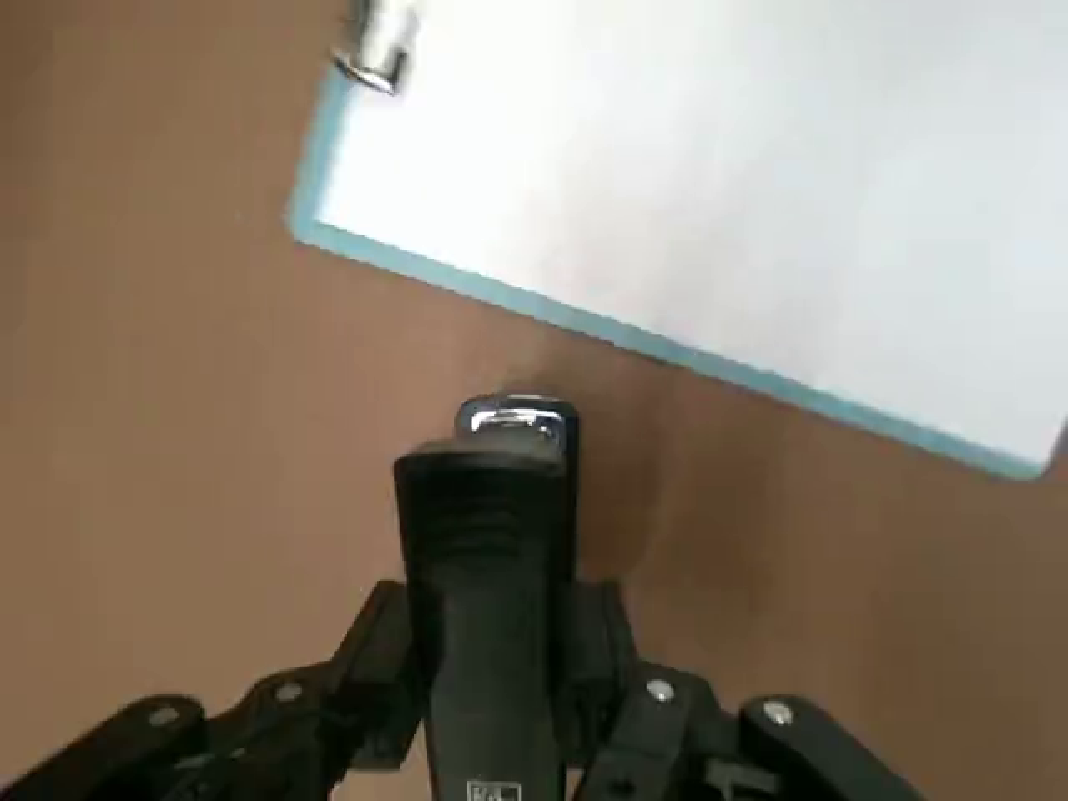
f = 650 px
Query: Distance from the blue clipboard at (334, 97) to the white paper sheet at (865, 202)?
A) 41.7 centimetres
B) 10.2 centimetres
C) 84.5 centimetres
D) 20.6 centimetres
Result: D
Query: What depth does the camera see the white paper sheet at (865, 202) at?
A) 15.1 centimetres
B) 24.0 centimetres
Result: B
